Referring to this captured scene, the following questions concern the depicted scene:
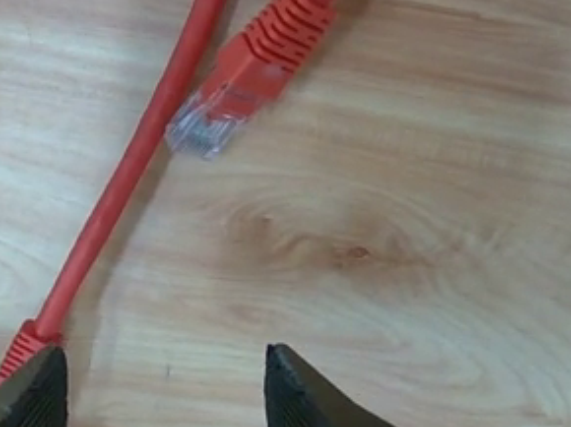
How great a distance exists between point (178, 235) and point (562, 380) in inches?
3.69

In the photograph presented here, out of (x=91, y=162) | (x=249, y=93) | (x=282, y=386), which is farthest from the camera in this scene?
(x=91, y=162)

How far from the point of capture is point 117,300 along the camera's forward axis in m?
0.189

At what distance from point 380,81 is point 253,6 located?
0.103 feet

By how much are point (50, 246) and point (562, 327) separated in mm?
121

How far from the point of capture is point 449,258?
176 millimetres

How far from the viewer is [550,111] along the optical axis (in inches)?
6.48

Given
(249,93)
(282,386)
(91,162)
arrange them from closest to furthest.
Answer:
(282,386) → (249,93) → (91,162)

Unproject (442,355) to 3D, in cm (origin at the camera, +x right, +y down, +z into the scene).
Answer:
(3.6, 3.3, 18.2)

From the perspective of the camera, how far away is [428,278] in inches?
6.99

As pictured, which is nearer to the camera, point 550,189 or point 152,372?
point 550,189

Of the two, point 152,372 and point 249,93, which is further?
point 152,372

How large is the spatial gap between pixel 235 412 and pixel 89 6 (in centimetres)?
10.5

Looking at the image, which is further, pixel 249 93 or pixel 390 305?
pixel 390 305

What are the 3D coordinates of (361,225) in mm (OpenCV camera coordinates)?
(16, 3, 176)

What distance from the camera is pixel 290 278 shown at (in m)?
0.182

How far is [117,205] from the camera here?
17.1 cm

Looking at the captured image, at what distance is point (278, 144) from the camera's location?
6.82 inches

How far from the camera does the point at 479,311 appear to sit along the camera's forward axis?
17.8 cm

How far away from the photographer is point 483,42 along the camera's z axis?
0.162m

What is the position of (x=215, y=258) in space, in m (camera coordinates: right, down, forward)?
(-0.017, 0.011, 0.183)

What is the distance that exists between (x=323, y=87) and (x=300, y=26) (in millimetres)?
21

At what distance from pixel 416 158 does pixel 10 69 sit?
9.5cm
